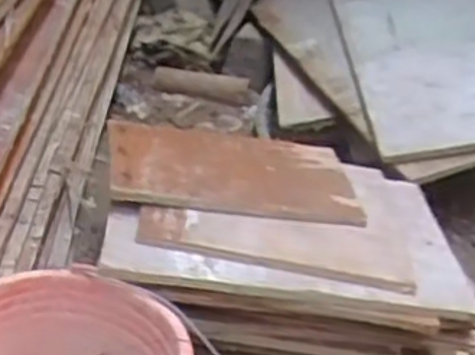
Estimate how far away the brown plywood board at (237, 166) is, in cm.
104.5
